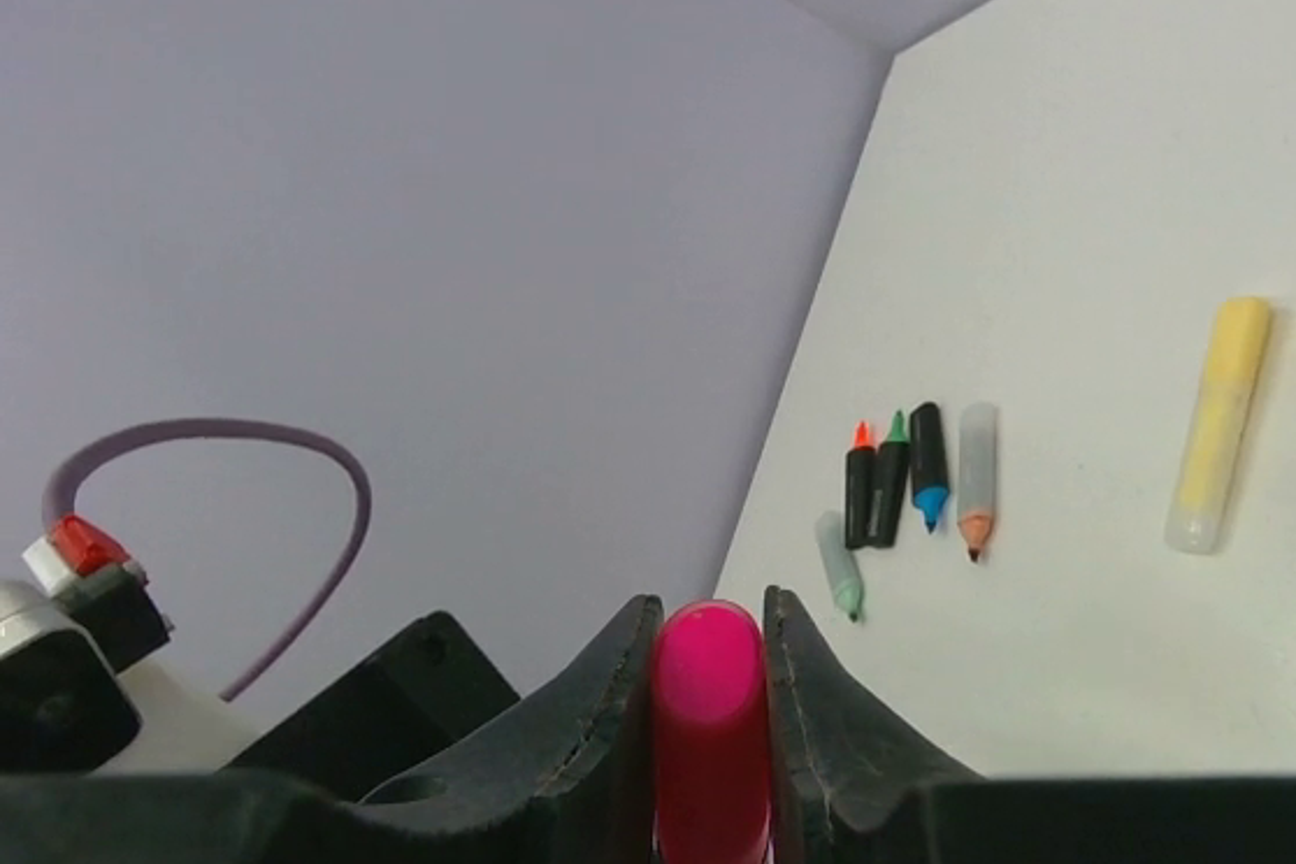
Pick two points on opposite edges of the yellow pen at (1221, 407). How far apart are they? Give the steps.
True size ≈ 11.6 cm
Edges: (1186, 552), (1249, 297)
Apparent size = √((1249 - 1186)² + (552 - 297)²) = 263 px
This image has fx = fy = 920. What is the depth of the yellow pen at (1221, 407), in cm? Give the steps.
Depth = focal length · true size / apparent size = 920 · 11.6 / 263 = 40.6 cm
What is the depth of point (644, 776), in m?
0.103
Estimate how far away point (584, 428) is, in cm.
79.6
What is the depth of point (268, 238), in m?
0.681
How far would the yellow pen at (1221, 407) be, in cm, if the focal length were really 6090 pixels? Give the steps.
Depth = focal length · true size / apparent size = 6090 · 11.6 / 263 = 268.6 cm
